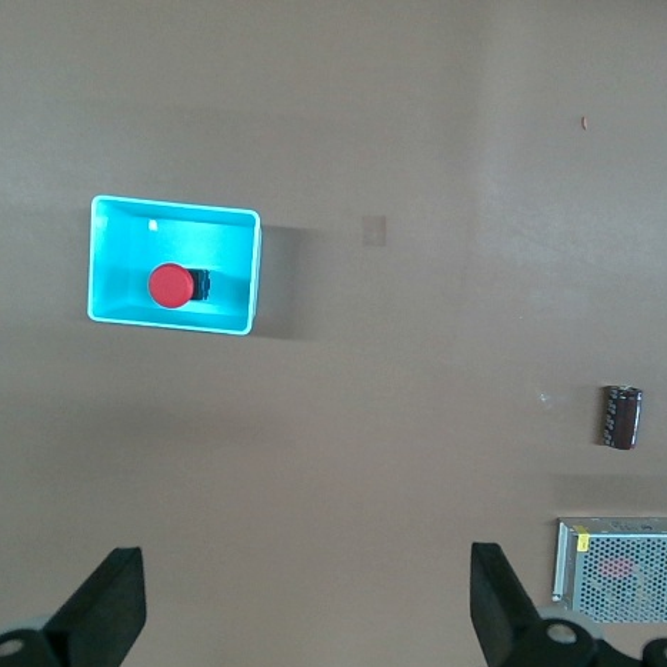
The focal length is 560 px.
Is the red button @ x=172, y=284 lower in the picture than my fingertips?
No.
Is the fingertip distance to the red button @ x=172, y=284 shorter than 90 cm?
Yes.
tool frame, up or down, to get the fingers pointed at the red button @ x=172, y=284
Up.
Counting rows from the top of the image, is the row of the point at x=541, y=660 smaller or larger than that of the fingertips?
Larger.
